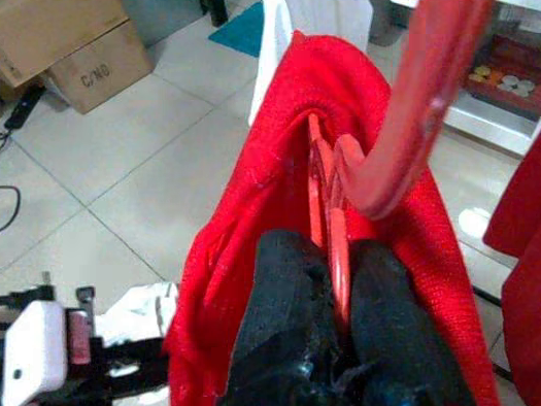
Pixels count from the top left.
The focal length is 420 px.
<question>Quick sanity check: the spot at <320, 342> more than 0.03 m out from the camera?</question>
<answer>Yes.</answer>
<question>Determine whether the spot at <492, 165> or the spot at <12, 331> is closer to the camera.</question>
<answer>Pretty sure it's the spot at <12, 331>.</answer>
<question>how far away is the spot at <81, 187> from the camera in this shot</question>
<answer>I'd say 1.23 m.</answer>
<question>What's the length of the vector from the spot at <215, 371> to the spot at <81, 187>?</question>
<answer>Around 1.18 m.</answer>
<question>The spot at <47, 229> — depth?</question>
<answer>The depth is 1.16 m.</answer>
